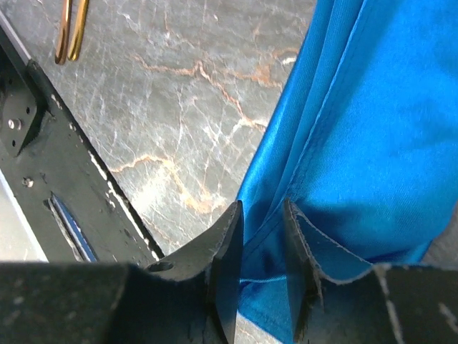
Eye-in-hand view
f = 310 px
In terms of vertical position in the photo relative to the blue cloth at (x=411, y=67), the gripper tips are further down.
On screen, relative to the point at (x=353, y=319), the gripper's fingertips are higher.
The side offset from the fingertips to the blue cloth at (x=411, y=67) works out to 6 centimeters right.
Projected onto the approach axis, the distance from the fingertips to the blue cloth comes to 3 centimeters.
